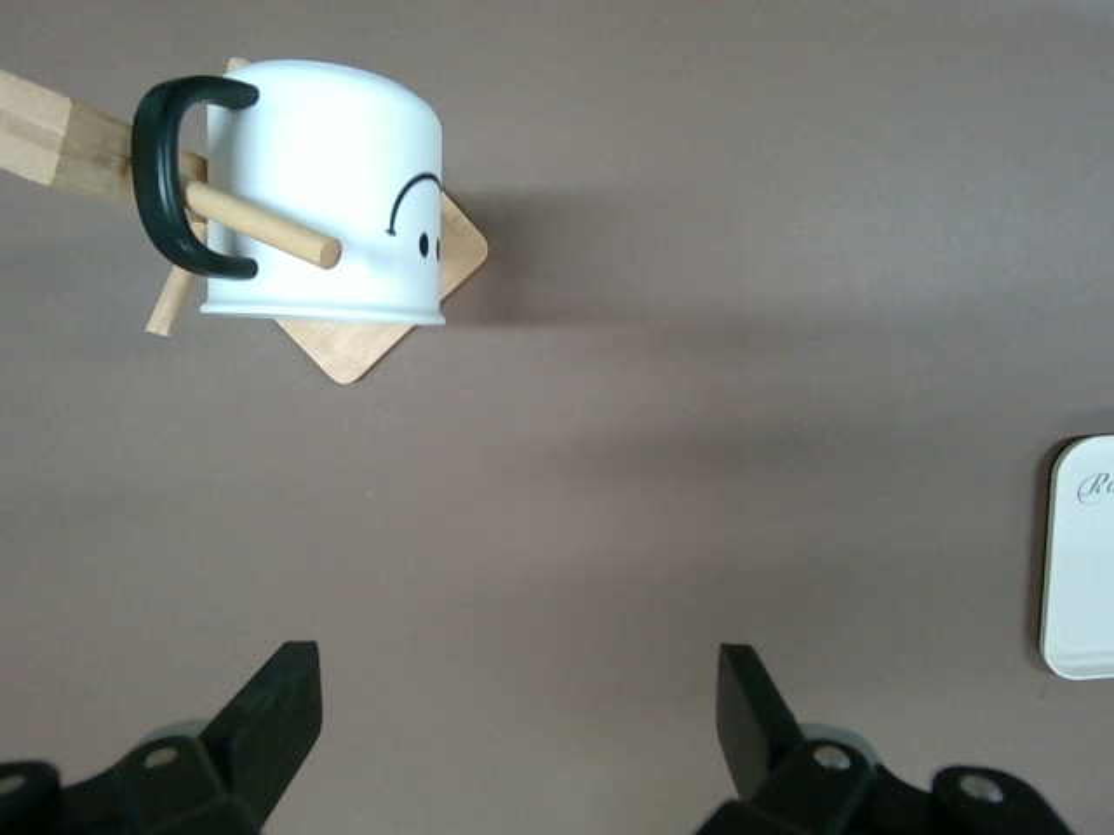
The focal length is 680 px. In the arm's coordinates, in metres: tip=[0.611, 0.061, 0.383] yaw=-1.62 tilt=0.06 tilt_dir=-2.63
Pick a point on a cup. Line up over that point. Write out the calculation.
Cup: at (331, 146)
Spot straight below the gripper: (534, 435)
Offset right in the image ≈ -0.060 m
Offset up in the image ≈ 0.144 m
Image right, in the arm's axes = (cos(yaw), sin(yaw)) = (cos(-1.62), sin(-1.62)) = (-0.049, -0.999)
Image up, in the arm's axes = (-sin(yaw), cos(yaw)) = (0.999, -0.049)
Move = offset right * image right + offset up * image up = -0.060 * (-0.049, -0.999) + 0.144 * (0.999, -0.049) = (0.147, 0.053) m
Goal = tip + move = (0.611, 0.061) + (0.147, 0.053) = (0.758, 0.114) m
Distance to move = sqrt(0.147^2 + 0.053^2) = 0.156 m
Lined up before the move (within 0.02 m)? 0.156 >= 0.02, so no
